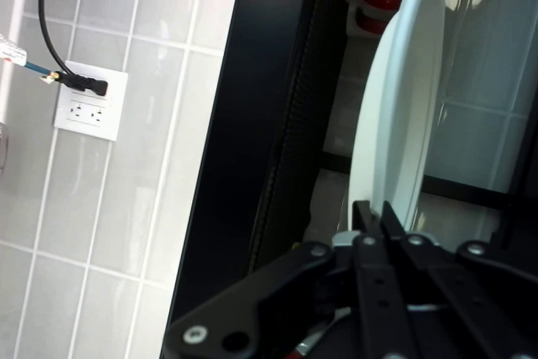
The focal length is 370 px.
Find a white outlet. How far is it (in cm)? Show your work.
Position in the image: (88, 112)
Edge pixels: (59, 94), (122, 107)
Span in pixels = √((122 - 59)² + (107 - 94)²) = 64 px
Actual span ≈ 11.4 cm
Distance from the camera = focal length × actual span / span in pixels = 370 × 11.4 / 64 = 65.9 cm
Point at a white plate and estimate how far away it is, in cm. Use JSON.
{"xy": [381, 161], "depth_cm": 15.7}
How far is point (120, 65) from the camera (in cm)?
62.3
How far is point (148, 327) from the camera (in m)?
0.64
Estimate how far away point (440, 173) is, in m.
0.56
